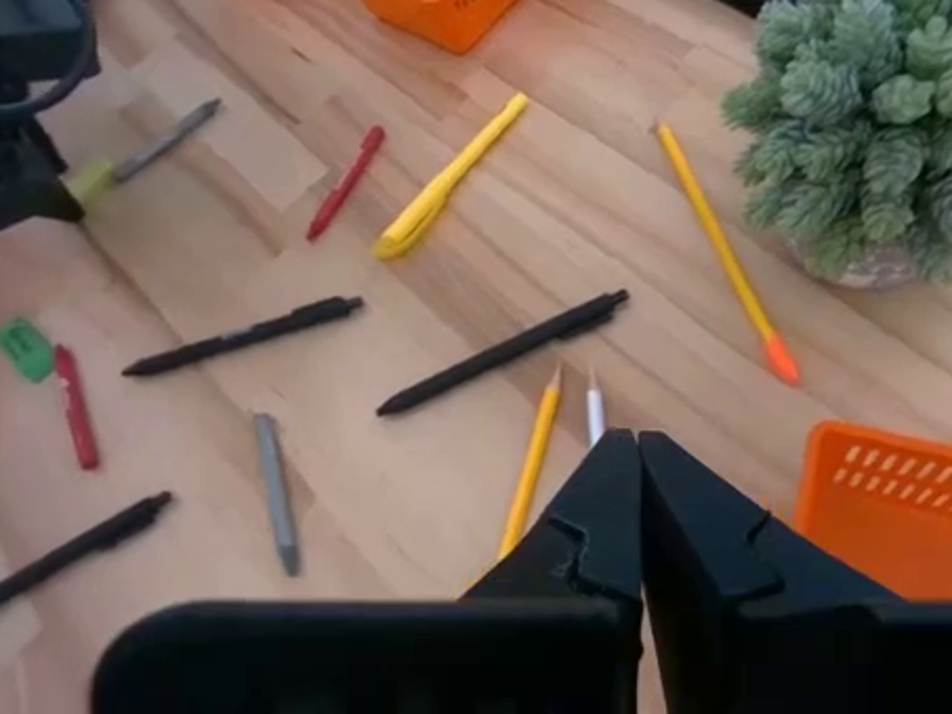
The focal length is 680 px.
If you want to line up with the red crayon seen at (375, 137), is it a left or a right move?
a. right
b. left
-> b.
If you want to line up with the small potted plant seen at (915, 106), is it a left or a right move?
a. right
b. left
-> a.
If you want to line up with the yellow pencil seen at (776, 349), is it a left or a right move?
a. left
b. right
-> b.
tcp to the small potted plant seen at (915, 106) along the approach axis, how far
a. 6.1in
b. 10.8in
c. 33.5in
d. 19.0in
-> a.
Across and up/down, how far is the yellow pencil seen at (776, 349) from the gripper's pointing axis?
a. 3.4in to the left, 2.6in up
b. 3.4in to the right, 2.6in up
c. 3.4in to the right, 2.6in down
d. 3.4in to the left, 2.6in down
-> c.
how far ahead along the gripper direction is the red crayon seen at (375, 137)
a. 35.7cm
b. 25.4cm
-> a.
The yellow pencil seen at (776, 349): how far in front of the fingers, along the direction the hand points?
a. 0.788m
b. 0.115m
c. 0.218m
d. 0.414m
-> c.
